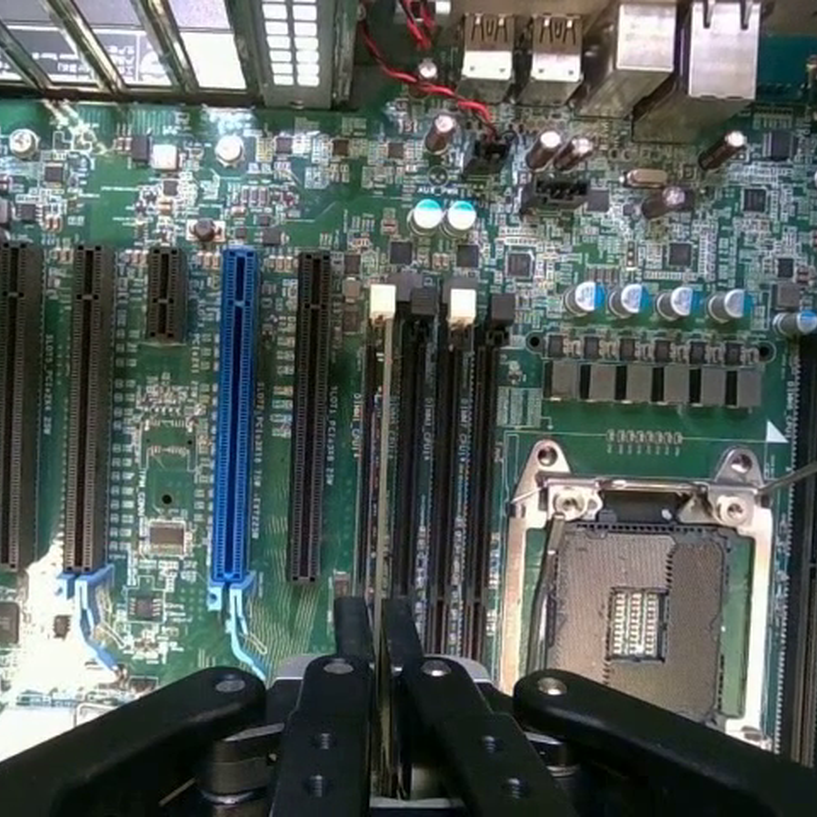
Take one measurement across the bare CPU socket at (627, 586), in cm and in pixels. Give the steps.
True span: about 7.7 cm
Edges: (503, 581), (770, 593)
Span in pixels = sqrt((770 - 503)^2 + (593 - 581)^2) = 267 px
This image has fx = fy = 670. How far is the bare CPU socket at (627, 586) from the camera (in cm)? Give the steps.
Depth = focal length * true span / span in pixels = 670 * 7.7 / 267 = 19.3 cm
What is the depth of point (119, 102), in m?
0.19
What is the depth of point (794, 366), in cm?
19.0
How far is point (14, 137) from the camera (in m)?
0.19
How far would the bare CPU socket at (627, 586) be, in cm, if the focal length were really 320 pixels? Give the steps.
Depth = focal length * true span / span in pixels = 320 * 7.7 / 267 = 9.2 cm
